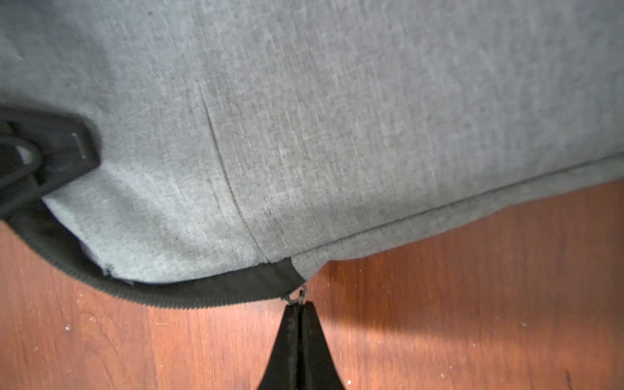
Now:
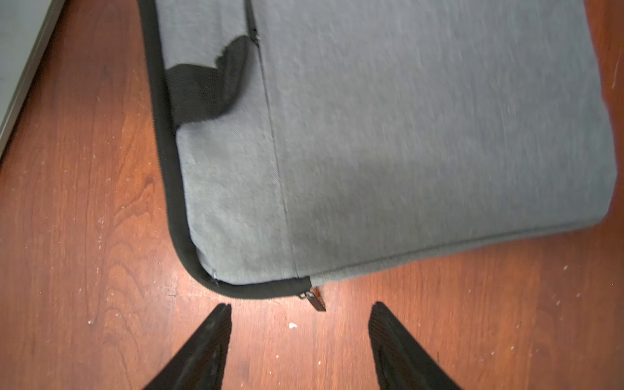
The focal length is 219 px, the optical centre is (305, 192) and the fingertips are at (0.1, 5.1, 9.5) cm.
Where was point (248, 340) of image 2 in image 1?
[243, 351]
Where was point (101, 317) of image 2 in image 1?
[76, 322]
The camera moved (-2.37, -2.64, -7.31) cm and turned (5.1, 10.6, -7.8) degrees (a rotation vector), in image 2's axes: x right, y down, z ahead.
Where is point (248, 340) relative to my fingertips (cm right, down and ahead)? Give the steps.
Same point in image 1: (243, 351)
Lens distortion: small
Corrected for the turn = (243, 351) rotated by (-5.1, -10.6, 7.8) degrees = (163, 384)
Disparity in x = 163 - 248 = -85 px
Pixels from centre = 163 - 305 = -142 px
Depth = (focal length * move right - pixels from centre * move ahead) / disparity = (219 * (-2.37) - (-142) * (-7.31)) / (-85) = (-519.03 - 1038.02) / (-85) = -1557.05 / (-85) = 18.3 cm
Right of the camera ~ -4.8 cm
Down from the camera ~ 11.5 cm
From the fingertips = (right, down, depth) - fingertips = (-4.8, 11.5, 18.3) - (0.1, 5.1, 9.5) = (-4.9, 6.4, 8.8) cm
Would closing now pinch that exact spot? no
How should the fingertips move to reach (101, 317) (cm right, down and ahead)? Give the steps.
Same point in image 1: (76, 322)
Lens distortion: small
Corrected for the turn = (76, 322) rotated by (-5.1, -10.6, 7.8) degrees = (-78, 345)
Disparity in x = -78 - 101 = -179 px
Pixels from centre = -78 - 305 = -383 px
Depth = (focal length * move right - pixels from centre * move ahead) / disparity = (219 * (-2.37) - (-383) * (-7.31)) / (-179) = (-519.03 - 2799.73) / (-179) = -3318.76 / (-179) = 18.5 cm
Right of the camera ~ -17.3 cm
Down from the camera ~ 9.9 cm
From the fingertips = (right, down, depth) - fingertips = (-17.3, 9.9, 18.5) - (0.1, 5.1, 9.5) = (-17.4, 4.8, 9.0) cm
Would closing now pinch that exact spot? no
